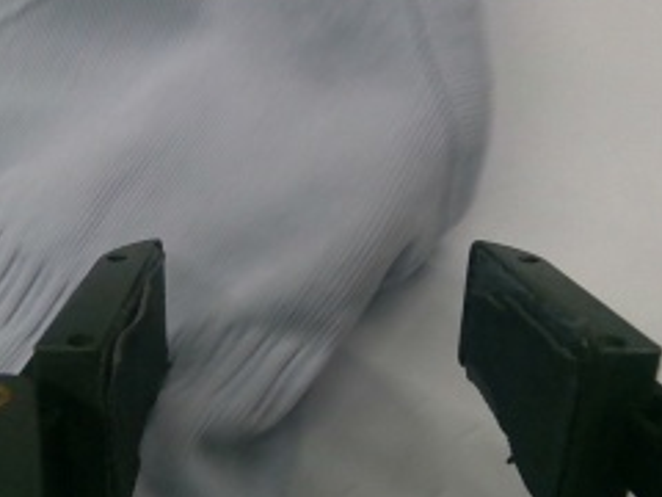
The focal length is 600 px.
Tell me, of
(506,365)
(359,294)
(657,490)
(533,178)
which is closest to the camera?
(657,490)

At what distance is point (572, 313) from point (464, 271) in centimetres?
6.4

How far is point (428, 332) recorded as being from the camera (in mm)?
133

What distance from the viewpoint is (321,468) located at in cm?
11.7

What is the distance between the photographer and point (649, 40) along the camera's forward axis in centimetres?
18.6

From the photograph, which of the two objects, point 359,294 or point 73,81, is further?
point 73,81

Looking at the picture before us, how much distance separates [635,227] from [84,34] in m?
0.157

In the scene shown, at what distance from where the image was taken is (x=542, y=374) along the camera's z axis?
7.9 centimetres

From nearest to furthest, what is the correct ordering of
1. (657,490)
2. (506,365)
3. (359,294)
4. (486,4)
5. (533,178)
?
(657,490)
(506,365)
(359,294)
(533,178)
(486,4)

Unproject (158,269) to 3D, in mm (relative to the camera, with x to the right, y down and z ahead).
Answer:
(-28, 3, 93)

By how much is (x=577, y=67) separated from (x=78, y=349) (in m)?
0.163

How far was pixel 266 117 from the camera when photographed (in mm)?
141

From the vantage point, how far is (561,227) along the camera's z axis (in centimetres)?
14.9

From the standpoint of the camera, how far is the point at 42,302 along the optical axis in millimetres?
127

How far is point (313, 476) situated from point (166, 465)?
0.032 meters

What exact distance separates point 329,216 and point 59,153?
7.8 cm

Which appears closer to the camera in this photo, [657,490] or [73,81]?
[657,490]

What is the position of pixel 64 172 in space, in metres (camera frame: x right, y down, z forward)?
(-0.068, -0.019, 0.147)

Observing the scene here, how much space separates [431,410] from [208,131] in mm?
82

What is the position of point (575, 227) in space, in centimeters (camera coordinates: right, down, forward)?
(5.7, -0.5, 14.9)

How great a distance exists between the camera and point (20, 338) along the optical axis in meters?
0.122

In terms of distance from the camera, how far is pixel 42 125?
0.160 meters

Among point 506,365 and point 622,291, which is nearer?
point 506,365
